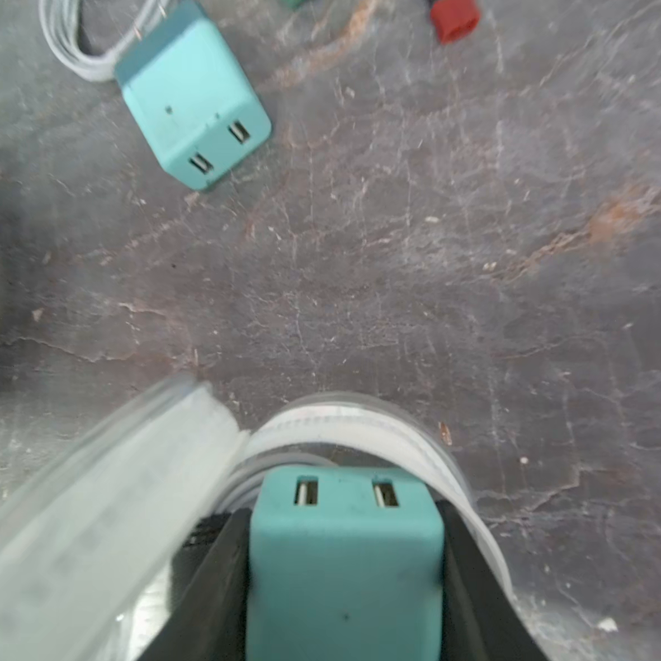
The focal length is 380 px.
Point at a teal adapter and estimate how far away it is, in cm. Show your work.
Pixel: (188, 91)
Edge pixels: (139, 126), (240, 66)
Size in the image = sqrt((240 - 139)^2 + (126 - 66)^2) = 117 px
Physical size ≈ 4.1 cm
Depth = focal length * physical size / size in the image = 380 * 4.1 / 117 = 13.3 cm
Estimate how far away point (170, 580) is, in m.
0.104
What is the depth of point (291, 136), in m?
0.147
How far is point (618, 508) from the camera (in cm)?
11.1
